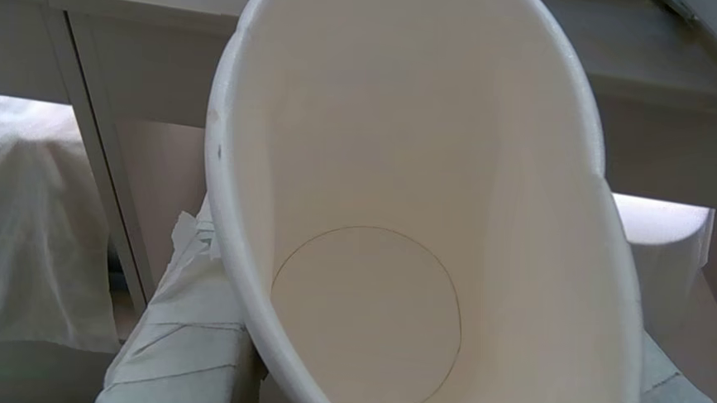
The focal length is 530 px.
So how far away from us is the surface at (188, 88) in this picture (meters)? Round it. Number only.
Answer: 0.38
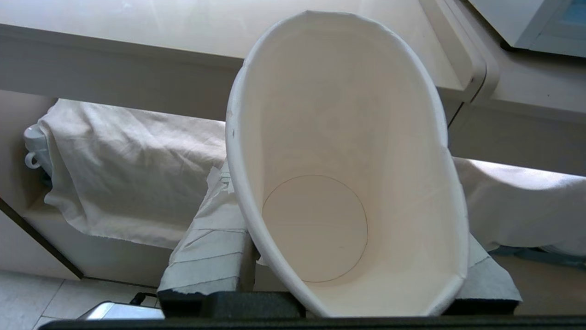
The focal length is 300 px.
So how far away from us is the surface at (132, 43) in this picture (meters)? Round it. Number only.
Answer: 0.34
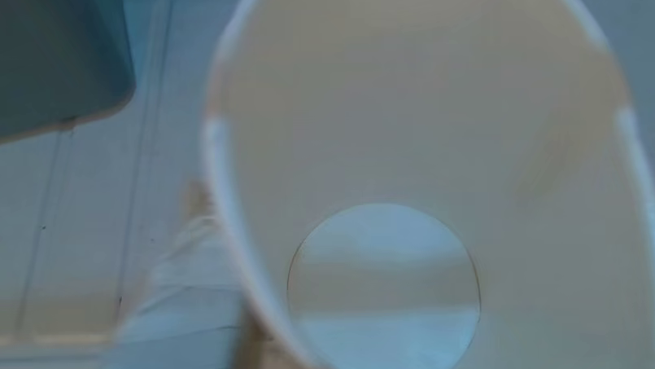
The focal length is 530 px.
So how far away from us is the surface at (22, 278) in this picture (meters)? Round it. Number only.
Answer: 0.35
